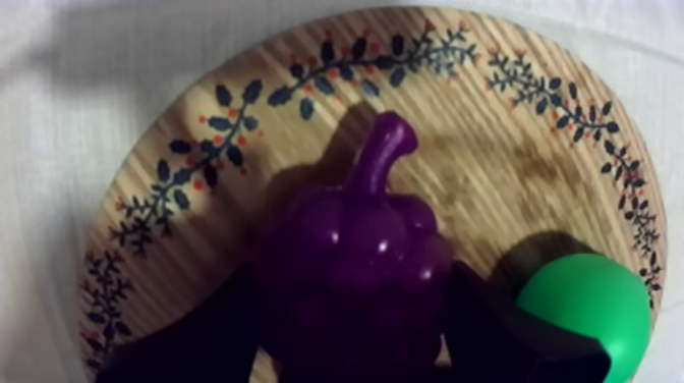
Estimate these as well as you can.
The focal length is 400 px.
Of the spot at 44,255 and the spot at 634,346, the spot at 634,346 is higher.
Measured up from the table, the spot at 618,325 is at 0.058 m.
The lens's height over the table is 0.150 m.
